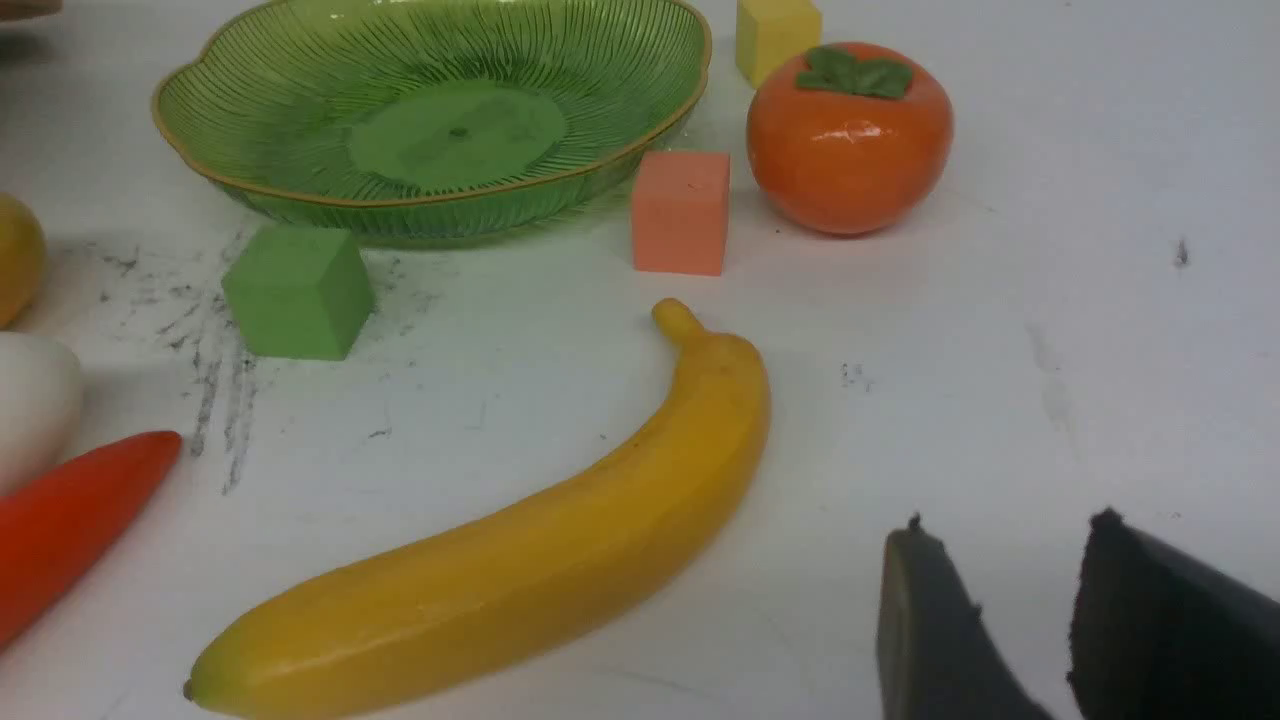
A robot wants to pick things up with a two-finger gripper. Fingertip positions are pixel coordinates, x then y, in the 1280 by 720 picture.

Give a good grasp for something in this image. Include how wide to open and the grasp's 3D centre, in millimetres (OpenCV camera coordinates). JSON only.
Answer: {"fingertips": [[734, 154], [960, 140]], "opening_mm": 89, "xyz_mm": [74, -90, 357]}

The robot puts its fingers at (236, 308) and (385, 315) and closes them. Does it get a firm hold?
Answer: Yes

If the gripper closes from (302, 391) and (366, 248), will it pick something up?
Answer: No

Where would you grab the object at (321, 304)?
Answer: [[212, 326], [402, 303]]

